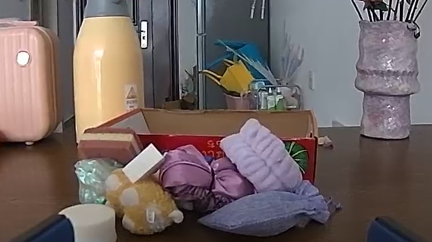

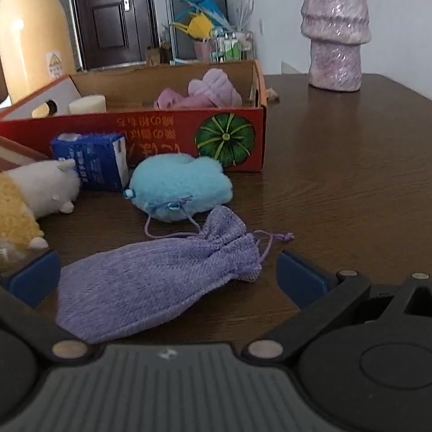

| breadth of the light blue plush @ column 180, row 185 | 0.090 m. |
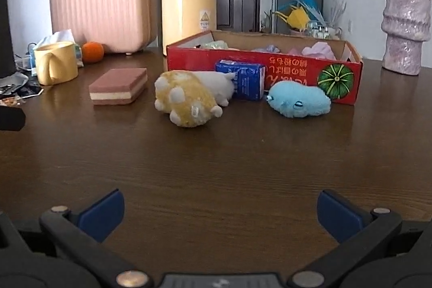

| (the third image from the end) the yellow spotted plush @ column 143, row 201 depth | 0.447 m. |
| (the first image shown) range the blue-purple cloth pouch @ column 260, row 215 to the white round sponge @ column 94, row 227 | 0.162 m. |
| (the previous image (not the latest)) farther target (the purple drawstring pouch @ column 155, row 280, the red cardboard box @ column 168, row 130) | The red cardboard box. |
